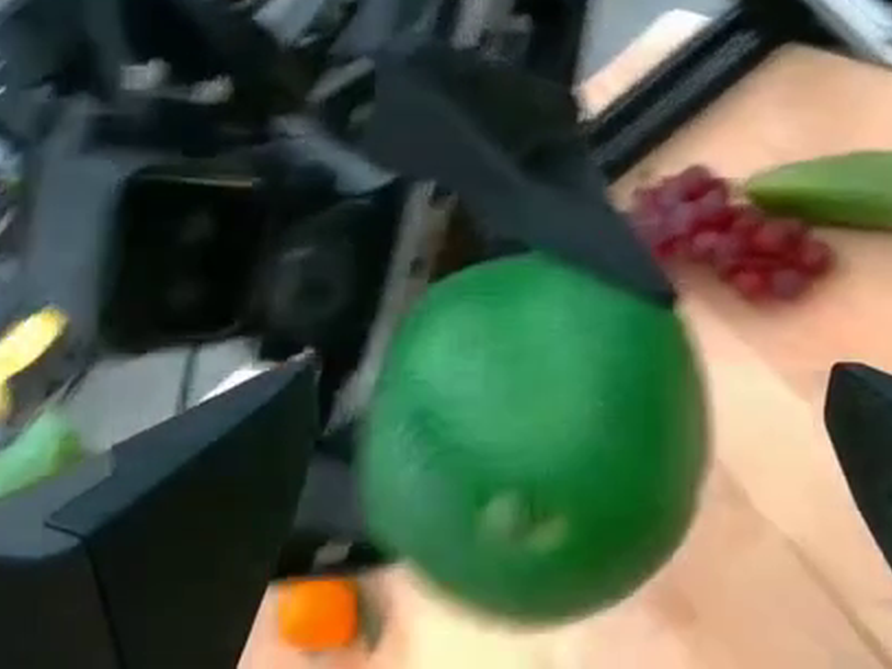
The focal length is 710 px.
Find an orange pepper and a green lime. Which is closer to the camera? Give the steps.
Orange pepper: pixel (318, 602), depth ≈ 37.9 cm
Green lime: pixel (533, 439), depth ≈ 11.0 cm
Comparison: 11.0 < 37.9
Closer to the camera: green lime
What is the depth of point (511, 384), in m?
0.113
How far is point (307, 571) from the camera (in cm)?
21.2
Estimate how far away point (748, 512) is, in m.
0.306
